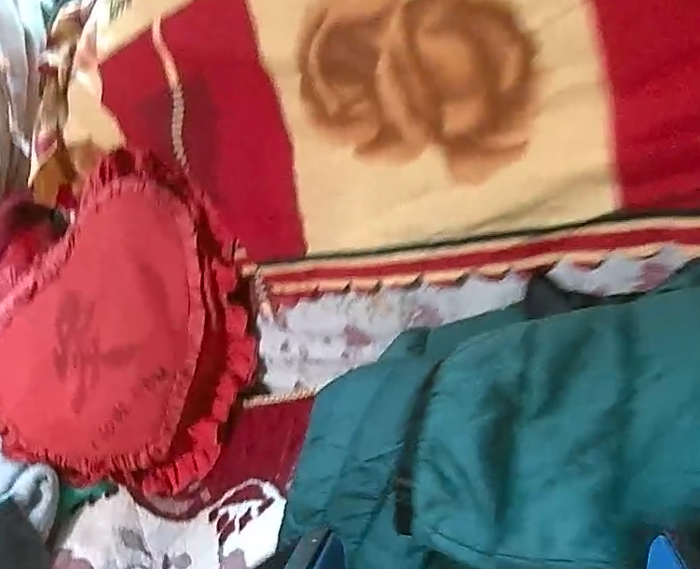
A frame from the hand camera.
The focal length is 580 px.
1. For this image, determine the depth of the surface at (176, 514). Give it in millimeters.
605 mm
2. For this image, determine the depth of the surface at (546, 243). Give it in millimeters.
349 mm
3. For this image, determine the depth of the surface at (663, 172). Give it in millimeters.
287 mm
